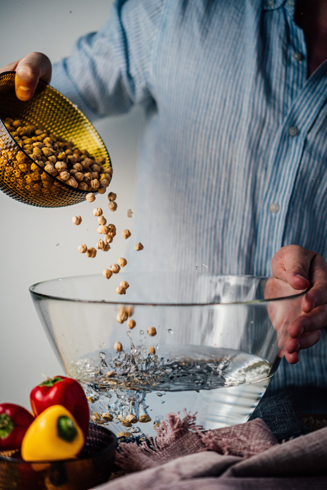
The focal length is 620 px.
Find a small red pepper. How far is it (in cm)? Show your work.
Pixel: (62, 398)
Opposite edges: (35, 386), (89, 412)
Size in pixels = √((89 − 35)² + (412 − 386)²) = 60 px
True size ≈ 5.3 cm
Depth = focal length × true size ÷ size in pixels = 620 × 5.3 ÷ 60 = 54.8 cm
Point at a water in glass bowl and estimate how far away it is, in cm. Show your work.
Pixel: (172, 385)
Opposite edges: (71, 375), (268, 383)
Size in pixels = √((268 − 71)² + (383 − 375)²) = 197 px
True size ≈ 18.9 cm
Depth = focal length × true size ÷ size in pixels = 620 × 18.9 ÷ 197 = 59.5 cm
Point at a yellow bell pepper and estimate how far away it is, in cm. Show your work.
Pixel: (52, 436)
Opposite edges: (21, 454), (76, 422)
Size in pixels = √((76 − 21)² + (454 − 422)²) = 64 px
True size ≈ 5.0 cm
Depth = focal length × true size ÷ size in pixels = 620 × 5.0 ÷ 64 = 48.4 cm
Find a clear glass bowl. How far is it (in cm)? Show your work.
Pixel: (182, 347)
Opposite edges: (49, 339), (282, 347)
Size in pixels = √((282 − 49)² + (347 − 339)²) = 233 px
True size ≈ 22.7 cm
Depth = focal length × true size ÷ size in pixels = 620 × 22.7 ÷ 233 = 60.4 cm
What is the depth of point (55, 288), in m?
0.707
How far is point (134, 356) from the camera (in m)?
0.609
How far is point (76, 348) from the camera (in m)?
0.617
